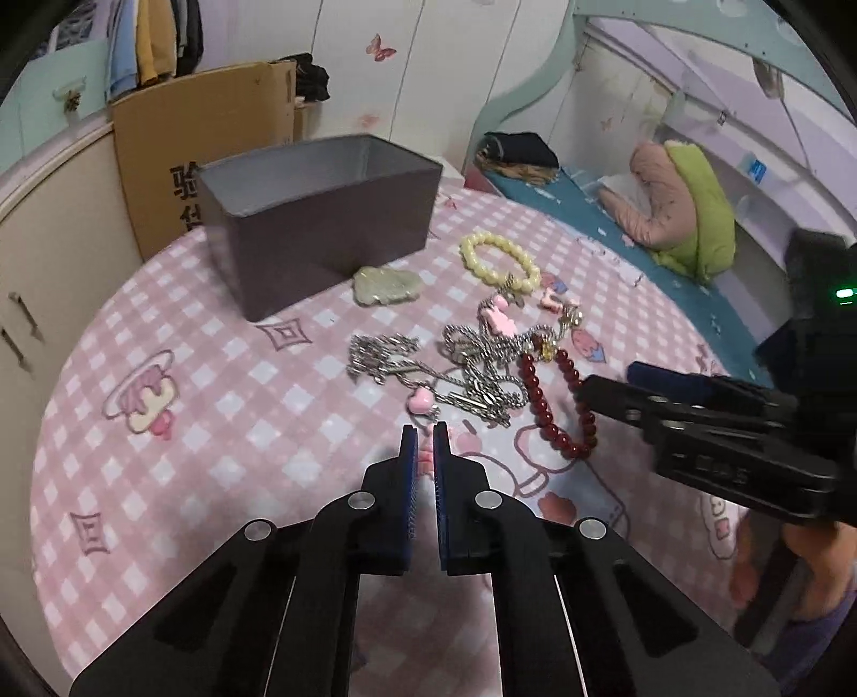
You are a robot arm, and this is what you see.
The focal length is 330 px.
Q: Is it the pale jade pendant @ <386, 283> or the open grey box @ <322, 214> that's closer to the camera? Answer in a sentence.
A: Of the open grey box @ <322, 214> and the pale jade pendant @ <386, 283>, the one nearer the lens is the open grey box.
Q: What's your best estimate of how long the pale jade pendant @ <386, 283> is? Answer in a sentence.
A: The overall length of the pale jade pendant @ <386, 283> works out to 4.4 centimetres.
Q: Is it the cardboard box @ <204, 144> or the pink checked tabletop @ <215, 429> that's closer to the camera? Answer in a sentence.
A: Weighing the cardboard box @ <204, 144> against the pink checked tabletop @ <215, 429> for camera distance, the nearer is the pink checked tabletop.
